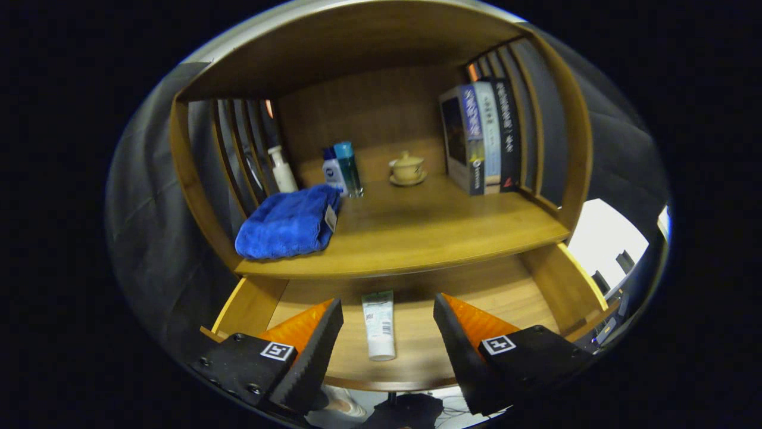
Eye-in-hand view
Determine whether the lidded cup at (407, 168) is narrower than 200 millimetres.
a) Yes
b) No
a
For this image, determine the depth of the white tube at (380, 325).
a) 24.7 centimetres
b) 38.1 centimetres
a
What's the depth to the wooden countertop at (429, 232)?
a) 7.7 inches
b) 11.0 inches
b
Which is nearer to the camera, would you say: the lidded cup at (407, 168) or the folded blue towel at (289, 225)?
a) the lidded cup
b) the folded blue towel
b
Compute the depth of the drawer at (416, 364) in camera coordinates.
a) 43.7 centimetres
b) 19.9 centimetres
b
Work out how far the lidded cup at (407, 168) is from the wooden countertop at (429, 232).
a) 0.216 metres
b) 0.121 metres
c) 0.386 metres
a
